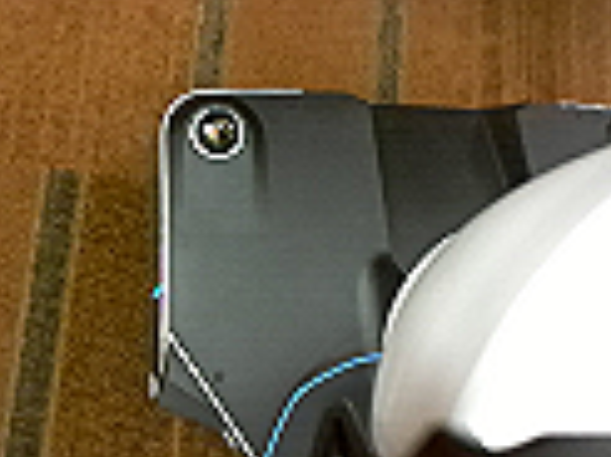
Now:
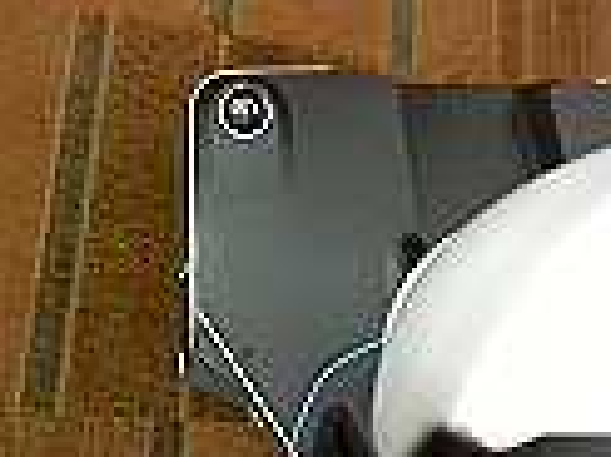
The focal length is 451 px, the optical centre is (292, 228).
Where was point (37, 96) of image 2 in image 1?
[2, 268]
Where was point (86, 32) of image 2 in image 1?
[57, 195]
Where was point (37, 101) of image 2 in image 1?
[2, 274]
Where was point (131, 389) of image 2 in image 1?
out of view
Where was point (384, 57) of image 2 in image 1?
hidden
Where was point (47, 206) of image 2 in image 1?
[12, 388]
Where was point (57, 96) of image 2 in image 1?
[24, 267]
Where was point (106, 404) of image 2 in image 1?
out of view
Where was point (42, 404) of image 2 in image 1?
out of view
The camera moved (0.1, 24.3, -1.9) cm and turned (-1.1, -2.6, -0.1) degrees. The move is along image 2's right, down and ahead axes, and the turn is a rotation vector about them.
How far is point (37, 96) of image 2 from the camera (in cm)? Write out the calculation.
Match in image 1: (2, 268)
Lens distortion: small
Without the rotation = (2, 268) rotated by (1.1, 2.6, 0.1) degrees = (30, 258)
Parallax in y = 258 - 96 = 162 px
Pixels from centre = 258 - 228 = 30 px
Depth = (focal length · move down - pixels from centre · move ahead) / parallax = (451 · 24.3 - 30 · (-1.9)) / 162 = (10959.3 - (-57)) / 162 = 11016.3 / 162 = 68.0 cm
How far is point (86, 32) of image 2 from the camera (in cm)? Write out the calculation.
Match in image 1: (57, 195)
Lens distortion: small
Without the rotation = (57, 195) rotated by (1.1, 2.6, 0.1) degrees = (82, 187)
Parallax in y = 187 - 32 = 155 px
Pixels from centre = 187 - 228 = -41 px
Depth = (focal length · move down - pixels from centre · move ahead) / parallax = (451 · 24.3 - (-41) · (-1.9)) / 155 = (10959.3 - 77.9) / 155 = 10881.4 / 155 = 70.2 cm
